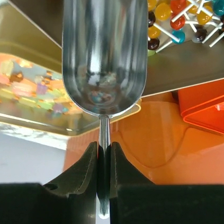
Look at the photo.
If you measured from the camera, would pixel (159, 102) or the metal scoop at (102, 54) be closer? the metal scoop at (102, 54)
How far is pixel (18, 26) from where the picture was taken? 0.184m
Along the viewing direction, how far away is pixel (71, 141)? 0.502m
